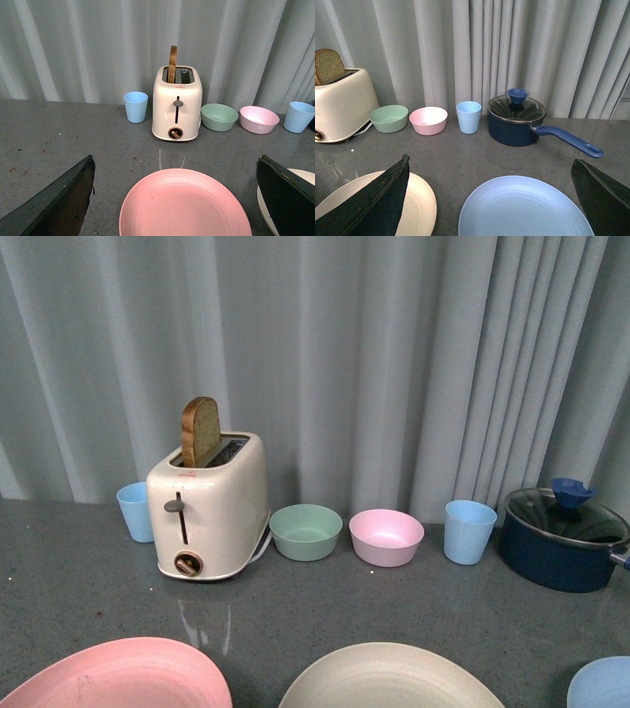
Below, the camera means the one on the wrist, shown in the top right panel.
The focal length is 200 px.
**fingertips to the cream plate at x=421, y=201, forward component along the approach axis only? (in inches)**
Looks like 6.8 in.

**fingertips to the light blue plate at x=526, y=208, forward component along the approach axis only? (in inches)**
Looks like 6.5 in.

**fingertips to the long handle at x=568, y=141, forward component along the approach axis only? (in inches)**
Looks like 11.0 in.

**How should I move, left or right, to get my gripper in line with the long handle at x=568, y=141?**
Right, no doubt.

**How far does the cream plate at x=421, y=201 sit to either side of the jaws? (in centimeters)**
10.9 cm left.

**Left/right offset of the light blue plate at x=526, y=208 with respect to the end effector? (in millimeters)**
It's 97 mm right.

